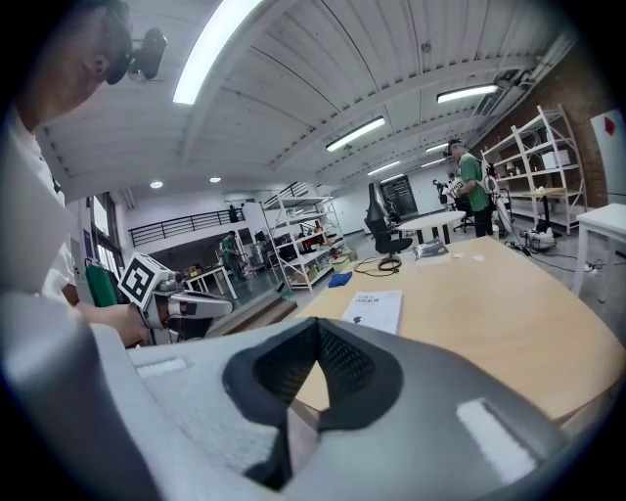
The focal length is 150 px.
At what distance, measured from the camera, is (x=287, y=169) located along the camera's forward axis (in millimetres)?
3536

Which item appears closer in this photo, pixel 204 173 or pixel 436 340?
pixel 436 340

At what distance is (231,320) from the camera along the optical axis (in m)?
1.939

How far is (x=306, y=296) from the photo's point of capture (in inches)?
102.24

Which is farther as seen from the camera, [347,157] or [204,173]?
[347,157]

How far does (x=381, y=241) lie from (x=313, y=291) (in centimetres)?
152.2

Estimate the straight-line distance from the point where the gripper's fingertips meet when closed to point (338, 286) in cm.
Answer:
73.1

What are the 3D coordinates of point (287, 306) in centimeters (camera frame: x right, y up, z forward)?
(-46.3, -98.4, 224.3)

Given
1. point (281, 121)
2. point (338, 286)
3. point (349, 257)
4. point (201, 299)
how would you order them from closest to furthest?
point (201, 299), point (338, 286), point (281, 121), point (349, 257)

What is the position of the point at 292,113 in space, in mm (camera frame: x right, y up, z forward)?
(-340, 1927, 1743)

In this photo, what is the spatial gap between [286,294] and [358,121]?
3.672 metres

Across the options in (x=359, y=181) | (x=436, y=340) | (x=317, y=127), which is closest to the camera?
(x=436, y=340)

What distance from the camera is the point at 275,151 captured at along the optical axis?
2.623 meters

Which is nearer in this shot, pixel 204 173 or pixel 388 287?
pixel 388 287

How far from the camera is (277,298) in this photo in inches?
96.66

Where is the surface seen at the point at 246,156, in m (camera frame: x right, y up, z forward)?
(-1.308, 1.680, 2.426)

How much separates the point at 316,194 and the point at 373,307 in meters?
4.272

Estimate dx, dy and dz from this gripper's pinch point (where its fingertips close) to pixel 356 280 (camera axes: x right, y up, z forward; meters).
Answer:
(0.233, -0.146, 0.701)

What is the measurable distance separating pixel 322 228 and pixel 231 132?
8.461 feet

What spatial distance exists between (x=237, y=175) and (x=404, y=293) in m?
3.182

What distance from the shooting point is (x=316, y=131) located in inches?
89.99

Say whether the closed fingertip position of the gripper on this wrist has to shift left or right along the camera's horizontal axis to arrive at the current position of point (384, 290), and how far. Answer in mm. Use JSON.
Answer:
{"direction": "right", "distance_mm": 302}

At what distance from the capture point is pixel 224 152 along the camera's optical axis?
2032mm

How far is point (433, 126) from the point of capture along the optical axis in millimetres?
2475

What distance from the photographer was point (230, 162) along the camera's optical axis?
2.342 meters

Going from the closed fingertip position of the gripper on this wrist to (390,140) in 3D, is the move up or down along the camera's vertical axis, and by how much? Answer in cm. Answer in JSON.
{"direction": "up", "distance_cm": 277.9}

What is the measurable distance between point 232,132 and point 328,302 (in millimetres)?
2519
